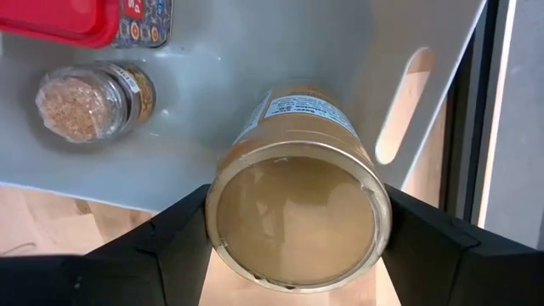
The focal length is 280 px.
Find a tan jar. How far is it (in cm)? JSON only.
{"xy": [292, 222], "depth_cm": 8.7}
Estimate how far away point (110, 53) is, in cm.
16.8
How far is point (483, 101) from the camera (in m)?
0.188
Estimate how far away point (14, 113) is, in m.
0.133
